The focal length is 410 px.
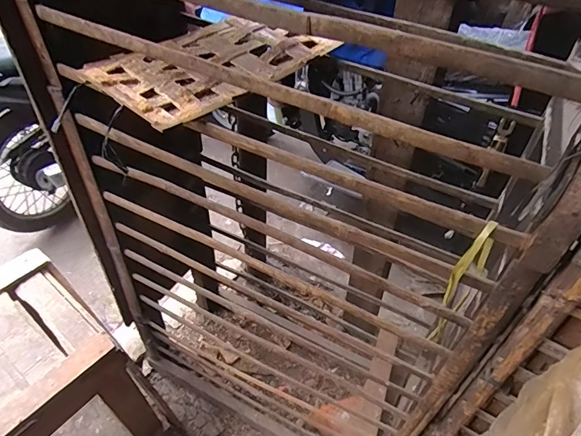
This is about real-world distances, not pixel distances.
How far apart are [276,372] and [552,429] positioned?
4.177 feet

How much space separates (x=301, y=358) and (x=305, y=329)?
0.107 m

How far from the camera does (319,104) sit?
50.7cm

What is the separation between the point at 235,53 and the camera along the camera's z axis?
0.764 m

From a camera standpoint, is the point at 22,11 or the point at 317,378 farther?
the point at 317,378

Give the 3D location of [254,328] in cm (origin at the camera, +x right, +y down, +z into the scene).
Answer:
(-14.2, 42.9, 158.6)

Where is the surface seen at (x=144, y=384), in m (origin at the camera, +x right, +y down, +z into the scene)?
(-0.518, 0.590, 1.438)

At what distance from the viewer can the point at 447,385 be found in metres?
0.730

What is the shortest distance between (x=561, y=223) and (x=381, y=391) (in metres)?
0.933

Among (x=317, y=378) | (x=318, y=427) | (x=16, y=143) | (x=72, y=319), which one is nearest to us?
(x=72, y=319)

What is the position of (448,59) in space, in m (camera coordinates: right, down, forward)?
(0.159, -0.159, 0.413)

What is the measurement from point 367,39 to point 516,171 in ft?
0.707

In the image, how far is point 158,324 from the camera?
1362 mm

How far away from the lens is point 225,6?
0.482 metres

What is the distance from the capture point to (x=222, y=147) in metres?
1.772

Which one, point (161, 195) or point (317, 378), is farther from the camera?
point (317, 378)

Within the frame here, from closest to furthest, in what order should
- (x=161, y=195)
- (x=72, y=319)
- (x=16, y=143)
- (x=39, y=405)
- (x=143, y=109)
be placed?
(x=143, y=109) < (x=39, y=405) < (x=72, y=319) < (x=161, y=195) < (x=16, y=143)

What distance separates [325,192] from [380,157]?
3.836 ft

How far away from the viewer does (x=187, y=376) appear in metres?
1.474

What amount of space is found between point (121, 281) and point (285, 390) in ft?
2.356

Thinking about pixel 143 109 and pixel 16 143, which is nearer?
pixel 143 109

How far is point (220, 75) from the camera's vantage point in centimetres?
55.1

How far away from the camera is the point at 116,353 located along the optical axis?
92.1 centimetres
